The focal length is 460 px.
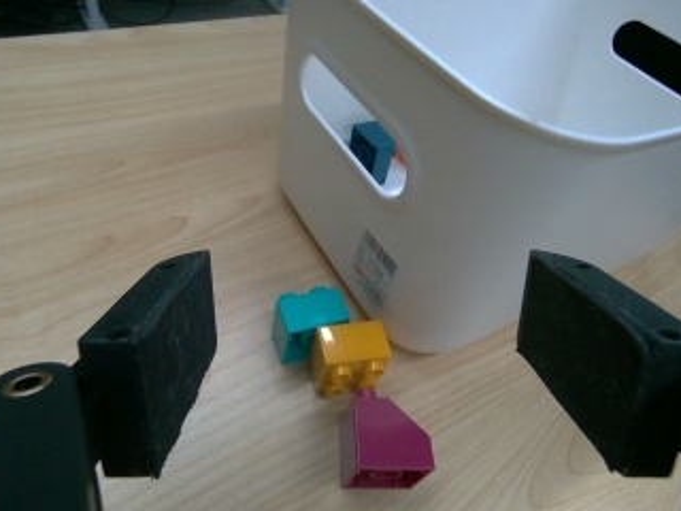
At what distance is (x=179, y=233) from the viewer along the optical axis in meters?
0.269

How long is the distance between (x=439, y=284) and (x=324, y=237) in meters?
0.084

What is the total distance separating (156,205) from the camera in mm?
279

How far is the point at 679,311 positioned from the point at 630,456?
298mm

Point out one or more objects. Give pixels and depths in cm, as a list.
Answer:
- magenta block (384, 441): 18.4 cm
- teal block (303, 320): 21.2 cm
- orange block (354, 354): 20.6 cm

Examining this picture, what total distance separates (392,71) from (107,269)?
18.1 cm

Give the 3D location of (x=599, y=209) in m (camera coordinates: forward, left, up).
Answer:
(0.172, -0.094, 0.017)

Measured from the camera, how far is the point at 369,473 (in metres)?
0.195

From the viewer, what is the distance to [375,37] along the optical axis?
16.1 centimetres

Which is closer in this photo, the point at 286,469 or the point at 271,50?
the point at 286,469

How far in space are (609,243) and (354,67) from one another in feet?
0.508

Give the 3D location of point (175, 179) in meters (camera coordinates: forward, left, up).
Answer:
(0.296, 0.107, 0.049)

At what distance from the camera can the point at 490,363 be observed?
10.06 inches

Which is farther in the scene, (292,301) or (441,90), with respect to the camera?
(292,301)

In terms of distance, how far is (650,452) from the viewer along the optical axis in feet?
0.234

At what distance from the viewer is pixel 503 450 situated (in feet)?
0.737

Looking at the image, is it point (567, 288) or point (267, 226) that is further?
point (267, 226)

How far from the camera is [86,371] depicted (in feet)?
0.218
